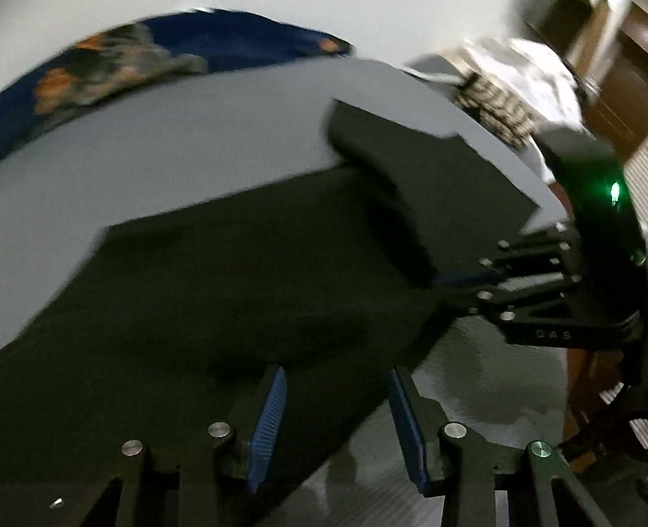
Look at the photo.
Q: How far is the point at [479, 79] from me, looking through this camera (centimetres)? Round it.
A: Estimated at 72 cm.
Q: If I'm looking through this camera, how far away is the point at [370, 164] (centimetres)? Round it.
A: It's about 33 cm away.
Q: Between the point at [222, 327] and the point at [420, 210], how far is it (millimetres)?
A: About 229 mm, straight-line.
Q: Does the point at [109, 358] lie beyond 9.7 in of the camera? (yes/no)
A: no
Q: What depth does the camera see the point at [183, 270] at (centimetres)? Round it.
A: Its depth is about 21 cm.
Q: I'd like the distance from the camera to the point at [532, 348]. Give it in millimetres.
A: Its depth is about 238 mm.
